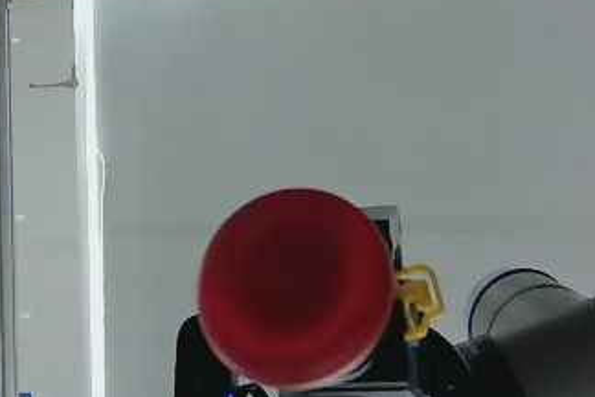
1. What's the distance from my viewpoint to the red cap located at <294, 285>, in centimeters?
~21.2 centimeters
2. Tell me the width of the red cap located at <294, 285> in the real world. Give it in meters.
~0.050 meters
